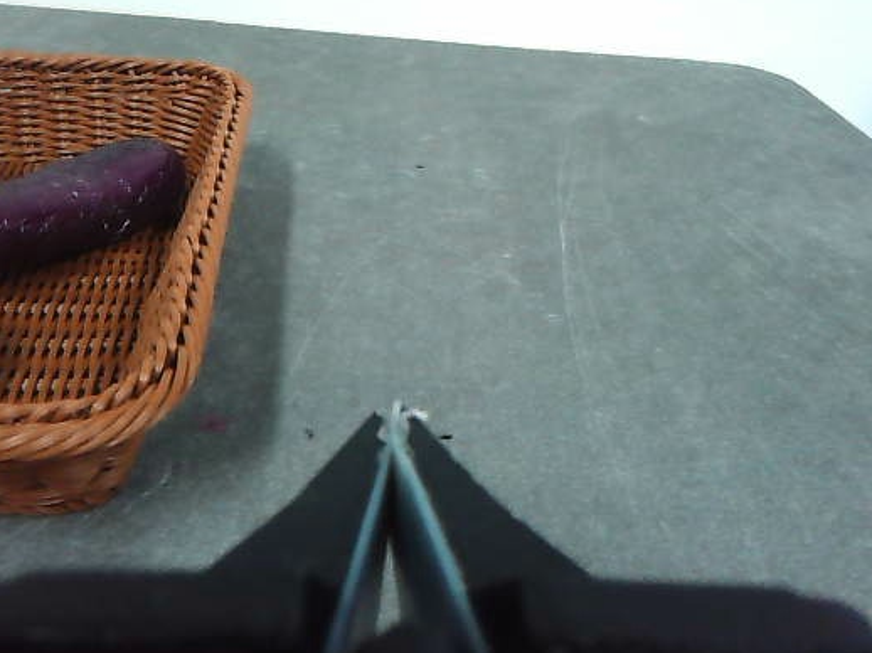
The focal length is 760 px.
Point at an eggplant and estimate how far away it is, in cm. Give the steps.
Pixel: (81, 202)
Edge pixels: (7, 181), (32, 265)
Apparent size = sqrt((32 - 7)**2 + (265 - 181)**2) = 88 px
Physical size ~ 3.5 cm
Depth = focal length * physical size / apparent size = 760 * 3.5 / 88 = 30.2 cm
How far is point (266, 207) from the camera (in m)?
0.43
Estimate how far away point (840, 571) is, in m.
0.26
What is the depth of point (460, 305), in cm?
37.3
